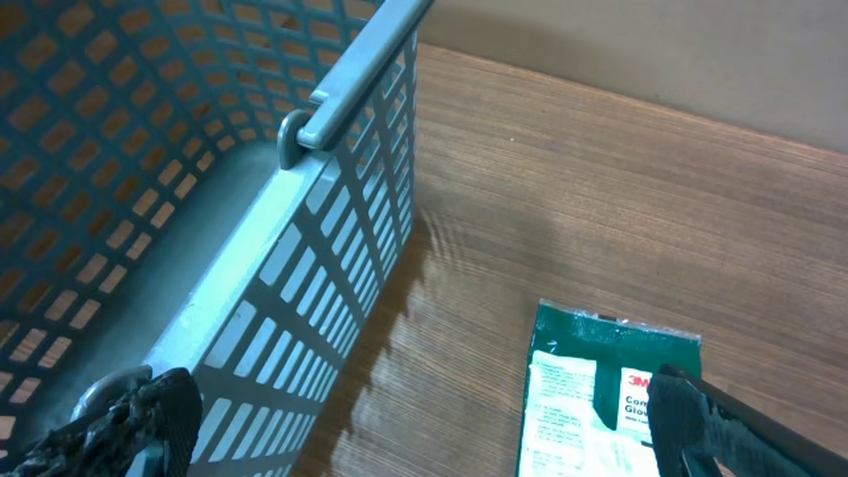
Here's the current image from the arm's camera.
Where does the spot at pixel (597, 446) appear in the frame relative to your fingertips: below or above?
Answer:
Below.
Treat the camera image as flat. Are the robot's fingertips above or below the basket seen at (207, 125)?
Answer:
Below.
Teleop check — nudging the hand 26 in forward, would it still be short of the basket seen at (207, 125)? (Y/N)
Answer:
N.
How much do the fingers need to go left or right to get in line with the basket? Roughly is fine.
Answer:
Left: 9 in.
